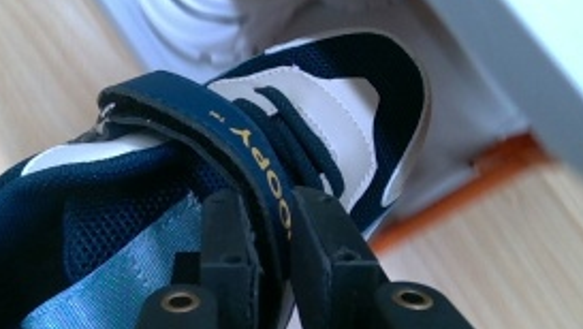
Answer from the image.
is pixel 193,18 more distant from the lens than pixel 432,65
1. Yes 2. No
2.
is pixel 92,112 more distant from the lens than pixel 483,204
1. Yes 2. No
2.
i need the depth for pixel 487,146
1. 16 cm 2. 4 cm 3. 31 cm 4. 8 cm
3.
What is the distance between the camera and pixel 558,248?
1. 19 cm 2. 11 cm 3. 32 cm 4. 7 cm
3.
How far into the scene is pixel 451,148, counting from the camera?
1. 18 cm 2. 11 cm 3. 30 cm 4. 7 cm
3.
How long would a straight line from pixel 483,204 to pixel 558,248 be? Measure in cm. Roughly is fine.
6 cm
